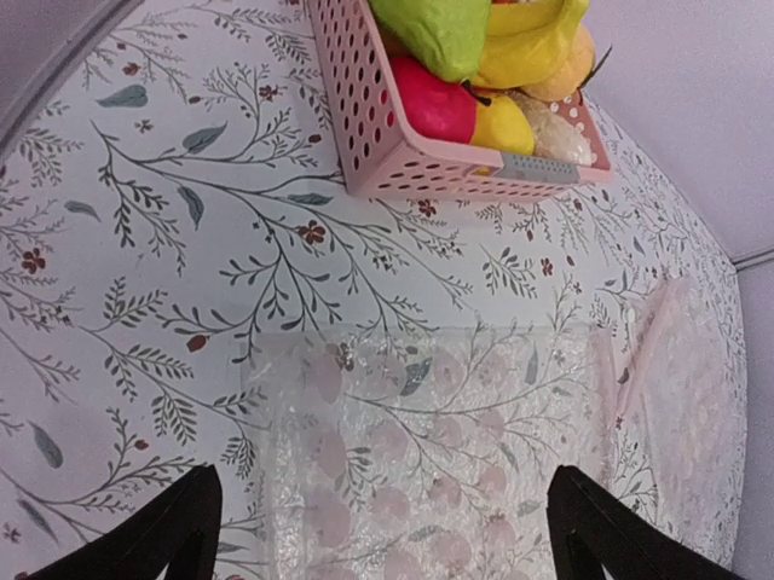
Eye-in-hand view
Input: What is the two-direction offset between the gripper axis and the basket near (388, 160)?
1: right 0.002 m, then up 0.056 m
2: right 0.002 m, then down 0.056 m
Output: 1
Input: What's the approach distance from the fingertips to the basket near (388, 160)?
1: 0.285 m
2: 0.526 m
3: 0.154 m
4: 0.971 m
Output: 3
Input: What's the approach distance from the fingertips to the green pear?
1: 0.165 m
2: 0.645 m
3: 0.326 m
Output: 1
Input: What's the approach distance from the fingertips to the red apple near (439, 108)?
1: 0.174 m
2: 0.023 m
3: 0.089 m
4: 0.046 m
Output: 1
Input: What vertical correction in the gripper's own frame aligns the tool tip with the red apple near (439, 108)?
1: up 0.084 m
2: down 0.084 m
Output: 1
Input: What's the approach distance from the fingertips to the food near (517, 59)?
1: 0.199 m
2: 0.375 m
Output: 1
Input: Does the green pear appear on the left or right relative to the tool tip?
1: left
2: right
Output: 2
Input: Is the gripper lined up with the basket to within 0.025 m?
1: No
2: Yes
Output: 1
